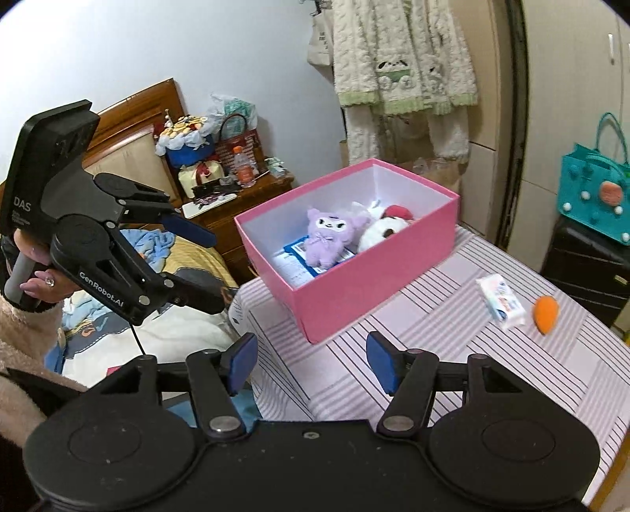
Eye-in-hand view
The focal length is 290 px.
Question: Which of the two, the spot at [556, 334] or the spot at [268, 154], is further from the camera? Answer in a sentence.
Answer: The spot at [268, 154] is more distant.

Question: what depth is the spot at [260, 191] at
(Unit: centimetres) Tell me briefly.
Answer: Depth: 111.9 centimetres.

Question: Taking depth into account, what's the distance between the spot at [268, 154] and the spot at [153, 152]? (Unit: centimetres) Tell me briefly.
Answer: Just about 59.4 centimetres.

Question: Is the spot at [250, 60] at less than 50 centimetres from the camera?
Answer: no

